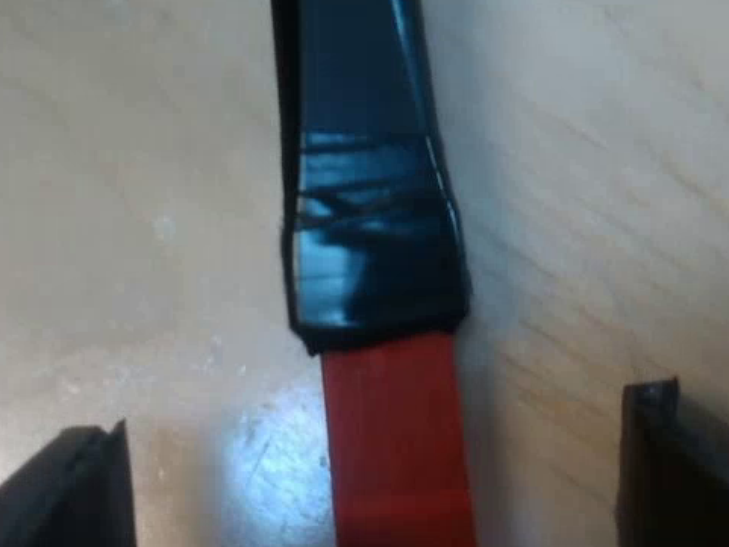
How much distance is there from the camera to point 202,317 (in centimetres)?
14.8

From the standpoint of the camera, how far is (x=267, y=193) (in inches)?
5.95

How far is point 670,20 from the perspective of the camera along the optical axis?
0.506 ft

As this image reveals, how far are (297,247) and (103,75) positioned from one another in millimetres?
53

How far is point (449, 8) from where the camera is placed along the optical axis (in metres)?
0.155

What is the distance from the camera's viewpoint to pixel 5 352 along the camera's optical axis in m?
0.148

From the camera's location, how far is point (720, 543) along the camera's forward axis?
8.7 centimetres

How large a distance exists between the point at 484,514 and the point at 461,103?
0.216ft

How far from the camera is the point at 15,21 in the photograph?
15.5 cm

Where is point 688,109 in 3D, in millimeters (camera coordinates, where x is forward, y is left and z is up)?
(152, -53, 27)

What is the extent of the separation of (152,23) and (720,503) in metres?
0.115

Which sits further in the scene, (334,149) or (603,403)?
(603,403)

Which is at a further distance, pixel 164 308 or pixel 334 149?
pixel 164 308

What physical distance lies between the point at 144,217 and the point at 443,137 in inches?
1.99

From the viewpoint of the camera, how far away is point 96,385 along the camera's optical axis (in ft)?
0.483

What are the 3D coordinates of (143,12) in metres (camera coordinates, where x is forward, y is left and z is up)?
(0.155, 0.037, 0.044)

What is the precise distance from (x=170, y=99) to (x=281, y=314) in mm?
40

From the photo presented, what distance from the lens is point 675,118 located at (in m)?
0.152

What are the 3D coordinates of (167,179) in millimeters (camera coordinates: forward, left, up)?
(151, 32, 15)

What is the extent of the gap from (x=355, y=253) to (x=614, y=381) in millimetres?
50
